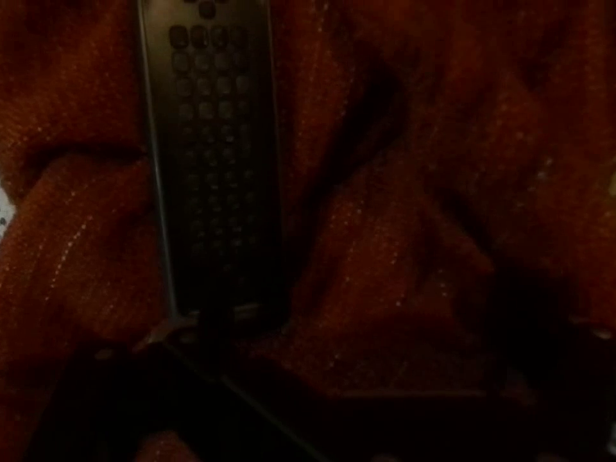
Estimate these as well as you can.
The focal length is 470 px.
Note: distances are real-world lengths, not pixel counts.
### Could you work out the distance between the spot at (14, 196) and the spot at (244, 175)? Tell me briefly.
Somewhere around 100 millimetres.

### Is the separation between the spot at (42, 349) and the camera under 390 millimetres? Write 1 for yes and 0 for no.
1

### the depth at the spot at (294, 92)? Answer in a sentence.
Its depth is about 171 millimetres.

### is the spot at (45, 81) further away than 70 millimetres from cam
Write 1 for yes and 0 for no.
1

### How big is the depth gap between the spot at (14, 196) and the spot at (205, 109)? Tell me briefly.
25 millimetres farther.

### Estimate the camera's range to the spot at (393, 158). Tell me briefly.
Close to 168 millimetres.

